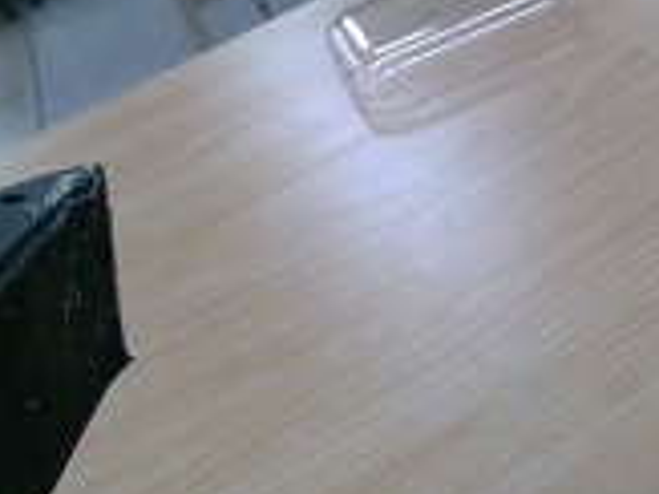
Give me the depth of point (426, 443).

The camera sees point (426, 443) at a depth of 29.7 cm.

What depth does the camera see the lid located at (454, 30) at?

In this image, the depth of the lid located at (454, 30) is roughly 47.3 cm.

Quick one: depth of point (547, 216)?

The range from the camera to point (547, 216) is 36.1 cm.

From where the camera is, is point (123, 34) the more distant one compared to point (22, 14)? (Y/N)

N

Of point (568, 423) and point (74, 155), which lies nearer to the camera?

Of the two, point (568, 423) and point (74, 155), the one nearest the camera is point (568, 423).

